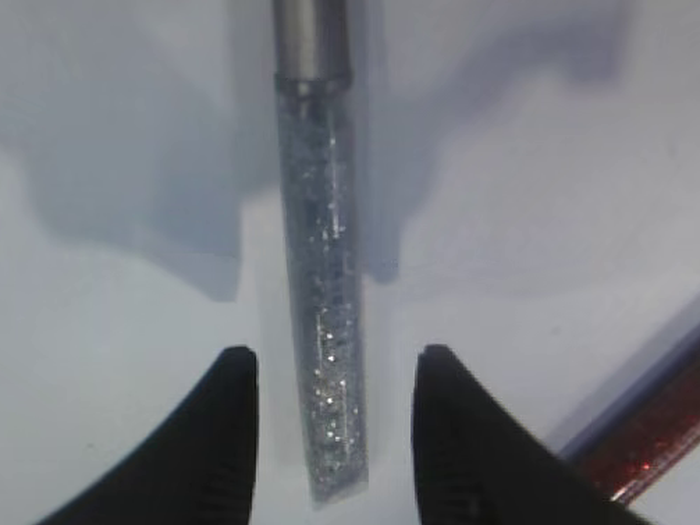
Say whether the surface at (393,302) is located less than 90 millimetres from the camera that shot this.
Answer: No
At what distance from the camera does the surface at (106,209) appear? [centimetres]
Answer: 13.0 centimetres
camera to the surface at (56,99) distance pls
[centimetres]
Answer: 11.9 centimetres
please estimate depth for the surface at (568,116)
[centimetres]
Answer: 13.6 centimetres
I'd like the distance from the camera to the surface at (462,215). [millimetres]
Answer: 142 millimetres
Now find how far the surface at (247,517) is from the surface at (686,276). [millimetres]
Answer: 109 millimetres
